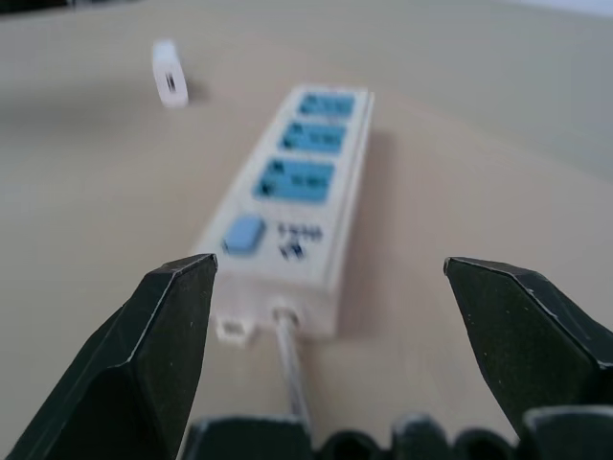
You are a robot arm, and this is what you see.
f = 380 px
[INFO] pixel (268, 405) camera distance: 14.4 centimeters
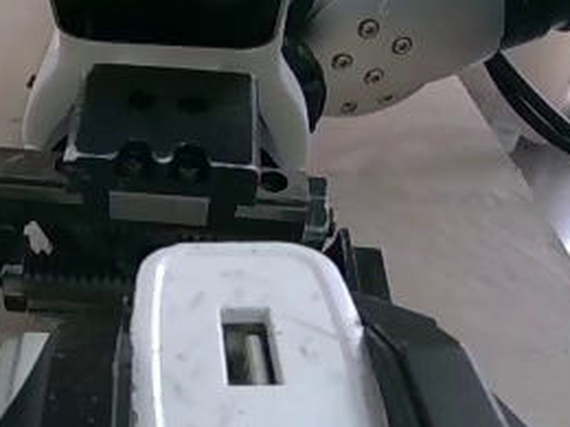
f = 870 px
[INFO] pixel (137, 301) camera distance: 8.6 centimeters
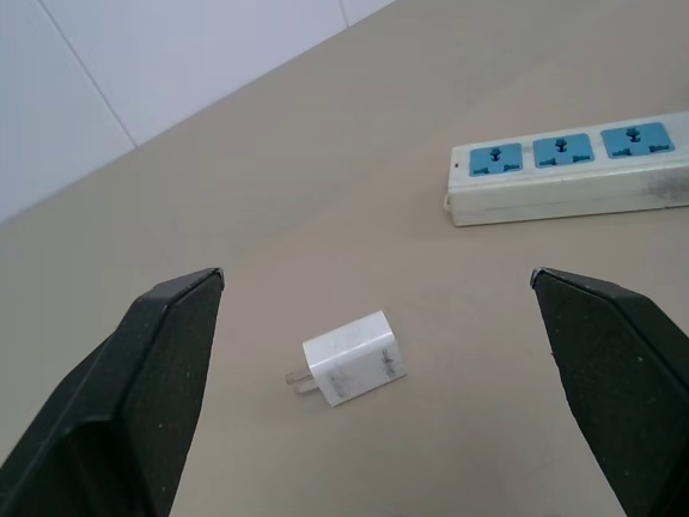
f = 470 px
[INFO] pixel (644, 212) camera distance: 28.6 centimeters
